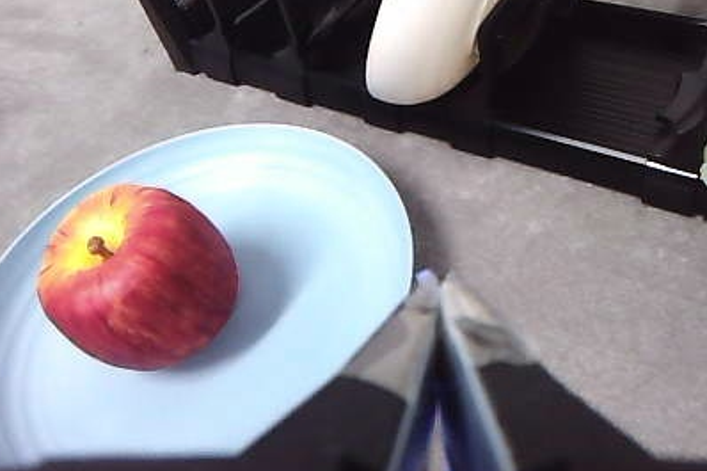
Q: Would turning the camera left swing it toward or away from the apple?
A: Toward
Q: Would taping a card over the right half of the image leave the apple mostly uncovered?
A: Yes
